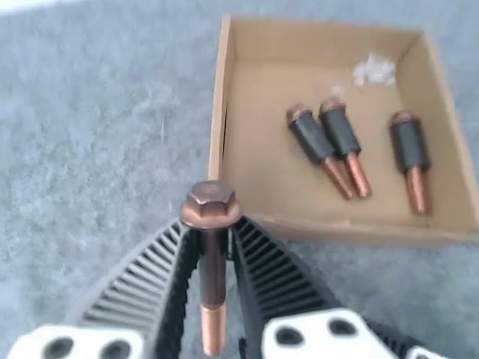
How many centimetres is the copper bolt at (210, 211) from the camera along each axis? The axes are x right, y up, z backward; give signed x, y, z. (-0.9, -1.0, -10.8)
Compute the position of the white scrap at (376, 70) relative to the camera in centimetres. Axis convention: x right, y up, z backward. (10.9, 8.7, -26.9)
